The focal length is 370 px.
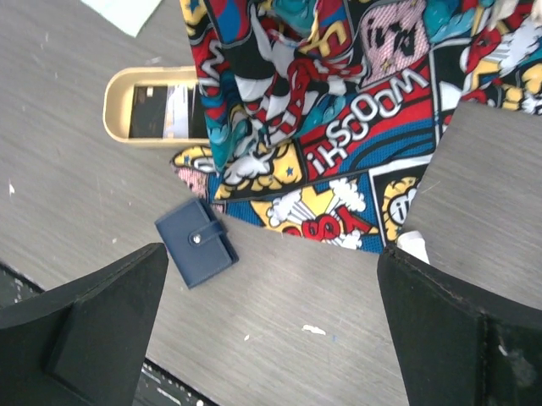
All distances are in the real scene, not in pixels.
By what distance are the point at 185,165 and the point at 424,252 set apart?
0.327m

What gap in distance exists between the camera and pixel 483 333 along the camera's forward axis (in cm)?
7.3

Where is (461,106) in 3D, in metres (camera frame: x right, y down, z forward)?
(0.249, -0.126, 0.472)

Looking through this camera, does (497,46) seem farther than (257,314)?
No

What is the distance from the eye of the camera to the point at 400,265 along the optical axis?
12.1 cm

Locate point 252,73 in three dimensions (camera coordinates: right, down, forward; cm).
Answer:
(-1.4, -10.3, 29.3)

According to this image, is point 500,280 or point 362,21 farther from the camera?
point 500,280

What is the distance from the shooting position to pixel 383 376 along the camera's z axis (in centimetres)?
45.7

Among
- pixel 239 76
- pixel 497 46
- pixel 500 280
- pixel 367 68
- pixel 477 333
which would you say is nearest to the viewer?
pixel 477 333

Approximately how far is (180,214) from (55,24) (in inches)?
14.85

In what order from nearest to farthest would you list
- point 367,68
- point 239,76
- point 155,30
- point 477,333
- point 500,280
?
point 477,333 → point 239,76 → point 367,68 → point 500,280 → point 155,30

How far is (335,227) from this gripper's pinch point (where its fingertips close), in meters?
0.343

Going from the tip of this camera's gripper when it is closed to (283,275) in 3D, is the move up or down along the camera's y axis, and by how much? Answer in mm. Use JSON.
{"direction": "down", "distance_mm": 77}

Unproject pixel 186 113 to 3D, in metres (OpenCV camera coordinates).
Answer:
(-0.119, -0.126, 0.523)

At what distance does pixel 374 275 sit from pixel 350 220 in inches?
3.06

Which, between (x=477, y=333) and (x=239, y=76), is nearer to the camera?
(x=477, y=333)

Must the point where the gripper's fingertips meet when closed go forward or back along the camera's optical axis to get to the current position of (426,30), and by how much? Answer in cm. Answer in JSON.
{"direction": "forward", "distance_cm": 22.6}

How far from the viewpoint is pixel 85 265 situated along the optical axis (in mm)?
532

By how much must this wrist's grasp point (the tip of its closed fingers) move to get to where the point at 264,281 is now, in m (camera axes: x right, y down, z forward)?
(-0.008, 0.085, 0.342)

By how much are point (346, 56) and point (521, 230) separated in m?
0.327

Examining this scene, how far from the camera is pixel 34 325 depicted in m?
0.070

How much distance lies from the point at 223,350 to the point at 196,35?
0.393 metres

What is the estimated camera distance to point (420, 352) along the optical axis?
0.104 meters

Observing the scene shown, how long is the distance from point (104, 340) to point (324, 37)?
0.823ft

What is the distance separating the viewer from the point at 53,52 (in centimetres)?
57.6

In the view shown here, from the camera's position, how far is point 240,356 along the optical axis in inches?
19.13

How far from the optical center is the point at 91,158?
0.548 m
